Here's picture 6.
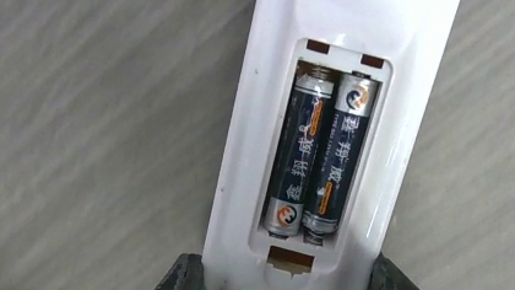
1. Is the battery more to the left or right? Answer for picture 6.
Right
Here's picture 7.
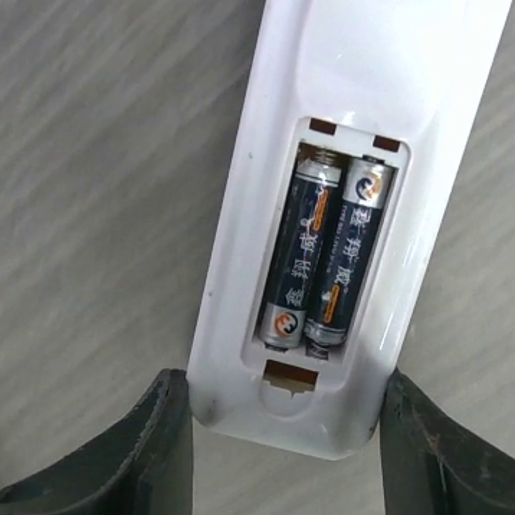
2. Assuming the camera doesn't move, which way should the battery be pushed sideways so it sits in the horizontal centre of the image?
Left
